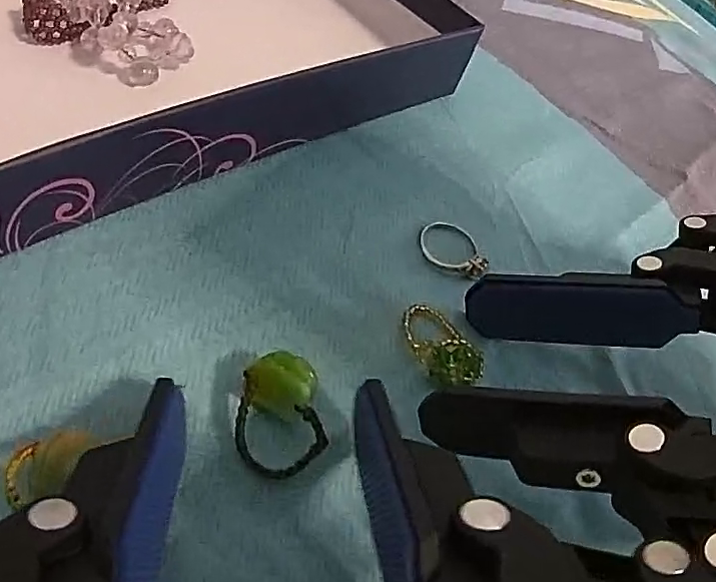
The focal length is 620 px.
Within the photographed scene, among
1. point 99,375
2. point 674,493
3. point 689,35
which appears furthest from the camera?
point 689,35

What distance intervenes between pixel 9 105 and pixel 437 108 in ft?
0.481

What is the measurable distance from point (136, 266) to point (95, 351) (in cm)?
2.5

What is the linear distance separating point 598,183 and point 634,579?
0.174 m

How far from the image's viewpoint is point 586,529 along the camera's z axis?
13.7cm

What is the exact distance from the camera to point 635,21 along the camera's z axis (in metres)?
0.342

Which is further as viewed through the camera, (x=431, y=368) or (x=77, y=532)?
(x=431, y=368)

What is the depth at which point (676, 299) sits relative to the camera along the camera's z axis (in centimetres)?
13.6

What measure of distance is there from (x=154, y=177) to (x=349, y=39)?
0.116 meters

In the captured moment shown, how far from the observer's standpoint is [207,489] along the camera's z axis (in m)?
0.118

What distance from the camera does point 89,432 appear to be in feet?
0.374

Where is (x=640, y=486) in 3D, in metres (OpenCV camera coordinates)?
(0.052, 0.035, 0.099)

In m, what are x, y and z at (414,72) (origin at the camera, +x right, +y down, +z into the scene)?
(0.020, -0.071, 0.193)

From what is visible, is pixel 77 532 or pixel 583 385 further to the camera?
pixel 583 385

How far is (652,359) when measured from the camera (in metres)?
0.175

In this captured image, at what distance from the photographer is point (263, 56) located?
0.204 meters

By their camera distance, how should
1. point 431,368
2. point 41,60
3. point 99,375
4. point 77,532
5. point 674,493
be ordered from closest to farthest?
point 77,532 < point 674,493 < point 99,375 < point 431,368 < point 41,60

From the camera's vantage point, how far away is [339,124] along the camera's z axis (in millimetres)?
188

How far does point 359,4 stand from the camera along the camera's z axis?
237 mm

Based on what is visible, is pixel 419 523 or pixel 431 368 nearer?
pixel 419 523

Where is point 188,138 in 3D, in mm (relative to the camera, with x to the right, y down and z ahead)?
(-41, -38, 145)

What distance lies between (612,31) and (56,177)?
0.318 m

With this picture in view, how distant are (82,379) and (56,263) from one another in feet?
0.105
